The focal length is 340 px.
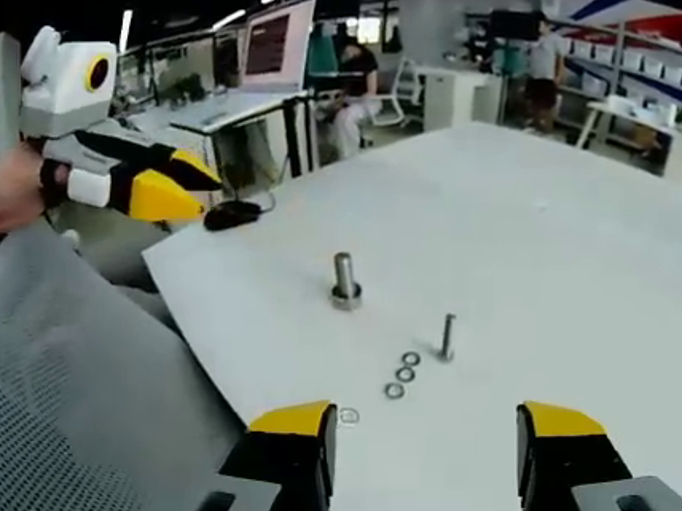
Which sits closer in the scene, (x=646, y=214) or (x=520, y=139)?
(x=646, y=214)

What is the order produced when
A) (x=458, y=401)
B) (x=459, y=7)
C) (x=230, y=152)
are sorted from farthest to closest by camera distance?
(x=459, y=7), (x=230, y=152), (x=458, y=401)

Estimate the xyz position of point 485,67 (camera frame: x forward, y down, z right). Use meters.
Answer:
(3.742, -2.585, 1.819)

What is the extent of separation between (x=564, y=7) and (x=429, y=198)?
5862 millimetres

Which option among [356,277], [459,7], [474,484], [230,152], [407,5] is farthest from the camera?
[407,5]

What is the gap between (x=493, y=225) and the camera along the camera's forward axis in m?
0.516

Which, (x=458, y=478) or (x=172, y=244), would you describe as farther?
(x=172, y=244)

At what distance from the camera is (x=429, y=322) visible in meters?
0.360

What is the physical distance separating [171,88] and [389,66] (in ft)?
6.835

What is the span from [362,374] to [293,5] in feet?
2.726

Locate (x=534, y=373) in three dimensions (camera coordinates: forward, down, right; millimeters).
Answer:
(280, 120, 187)

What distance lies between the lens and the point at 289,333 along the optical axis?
0.371 m

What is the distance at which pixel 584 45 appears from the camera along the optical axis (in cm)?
347.2

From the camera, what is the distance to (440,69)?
3.441 meters

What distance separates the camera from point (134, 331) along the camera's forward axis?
30.3 cm

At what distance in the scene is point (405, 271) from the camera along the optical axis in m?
0.439

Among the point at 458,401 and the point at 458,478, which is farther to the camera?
the point at 458,401

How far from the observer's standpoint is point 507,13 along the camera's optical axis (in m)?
3.067

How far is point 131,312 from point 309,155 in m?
2.069

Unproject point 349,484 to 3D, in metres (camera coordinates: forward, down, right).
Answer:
(0.223, 0.181, -0.003)

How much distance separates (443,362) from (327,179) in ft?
1.705

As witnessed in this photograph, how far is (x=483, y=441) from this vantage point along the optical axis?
0.235 metres

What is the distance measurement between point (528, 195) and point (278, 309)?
534 mm
